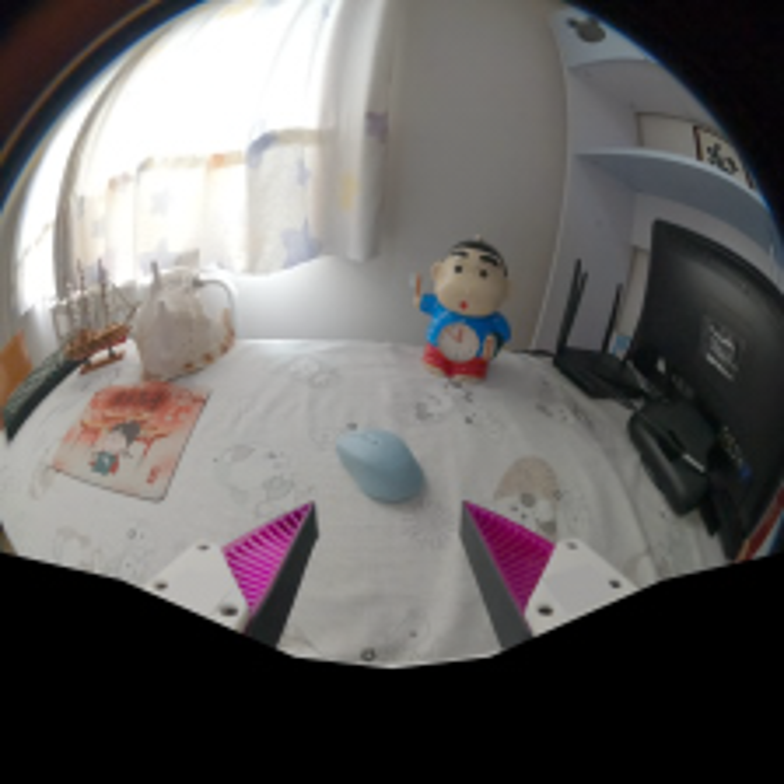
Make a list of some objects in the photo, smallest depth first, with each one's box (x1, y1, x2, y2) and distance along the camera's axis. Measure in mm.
1. light blue computer mouse: [336, 430, 424, 504], 283 mm
2. white fabric-covered pitcher: [133, 262, 234, 382], 373 mm
3. cartoon boy figurine: [413, 238, 511, 382], 439 mm

